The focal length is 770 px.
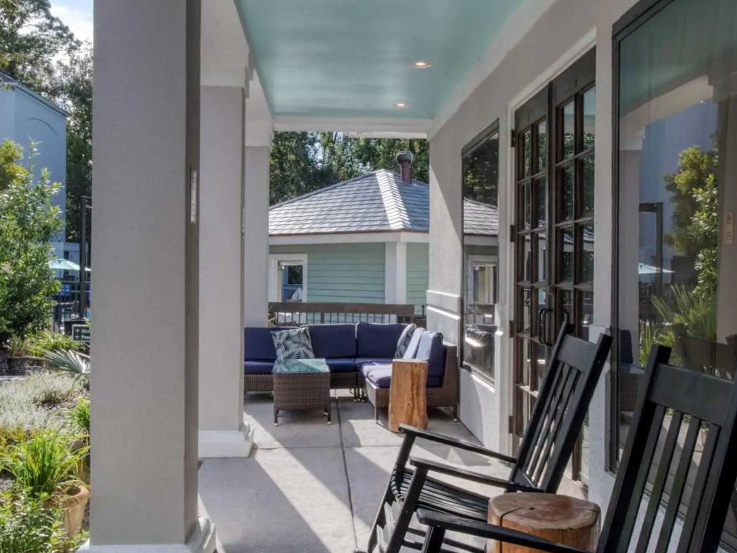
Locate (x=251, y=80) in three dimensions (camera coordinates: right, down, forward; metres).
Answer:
(-0.92, -1.54, 6.02)

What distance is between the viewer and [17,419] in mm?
5844

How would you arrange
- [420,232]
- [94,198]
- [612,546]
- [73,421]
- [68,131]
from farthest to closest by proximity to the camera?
[68,131]
[420,232]
[73,421]
[94,198]
[612,546]

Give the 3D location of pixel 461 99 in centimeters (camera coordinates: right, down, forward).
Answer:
(82, -156, 679)

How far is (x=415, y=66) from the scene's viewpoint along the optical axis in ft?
20.3

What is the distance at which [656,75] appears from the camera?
2950 millimetres

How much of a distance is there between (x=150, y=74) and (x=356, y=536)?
2.39 metres

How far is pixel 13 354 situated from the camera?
10.5 metres

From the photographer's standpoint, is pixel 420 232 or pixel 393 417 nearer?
pixel 393 417

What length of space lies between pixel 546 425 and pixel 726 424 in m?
1.36

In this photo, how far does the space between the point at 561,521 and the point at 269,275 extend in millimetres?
10848

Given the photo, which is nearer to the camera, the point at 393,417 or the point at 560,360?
the point at 560,360

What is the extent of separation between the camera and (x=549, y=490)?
2.75m

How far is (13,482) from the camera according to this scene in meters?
4.29

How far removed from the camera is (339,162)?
2461cm

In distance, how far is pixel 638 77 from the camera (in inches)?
123

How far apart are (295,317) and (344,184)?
3.25 meters

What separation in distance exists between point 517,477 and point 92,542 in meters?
1.75

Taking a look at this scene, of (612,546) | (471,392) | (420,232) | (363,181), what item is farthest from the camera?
(363,181)

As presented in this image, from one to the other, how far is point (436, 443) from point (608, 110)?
10.8 ft

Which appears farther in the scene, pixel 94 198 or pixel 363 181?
pixel 363 181

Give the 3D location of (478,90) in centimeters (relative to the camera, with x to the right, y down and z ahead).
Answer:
(88, -148, 615)

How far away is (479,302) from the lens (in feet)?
20.7
